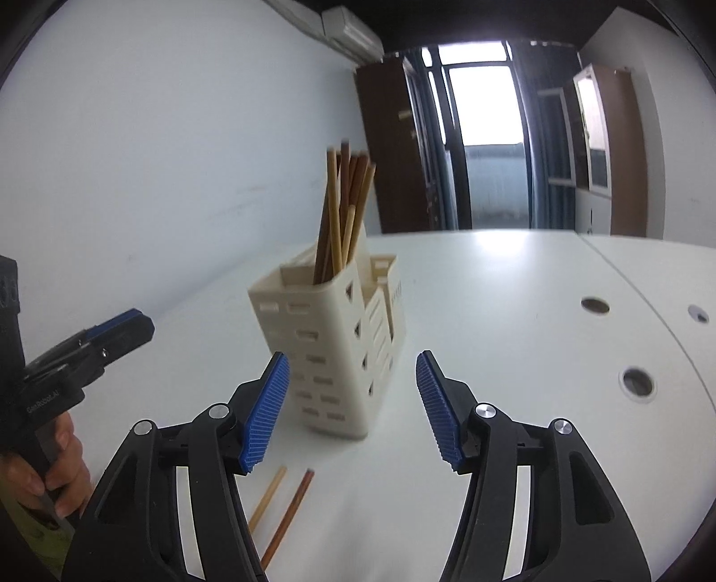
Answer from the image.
- Is pixel column 253, row 136 or is pixel column 504, row 365 the farther one from the camera?
= pixel column 253, row 136
- Depth of pixel column 190, row 228 from the viewer (inches)?
= 30.4
- Find out if pixel column 514, row 84 is farther than 40 inches from the camera
= yes
- Looking at this photo, would you say pixel column 418, row 316 is nearer to the camera than pixel column 311, row 365?
= no
- the camera and pixel column 462, row 286 less than 35 inches apart?
= yes
- How far from pixel column 311, row 365 is pixel column 514, row 84 (inches)?
= 129.6
- So how far is pixel column 253, row 136 from pixel column 462, row 286 (inches)?
= 40.9
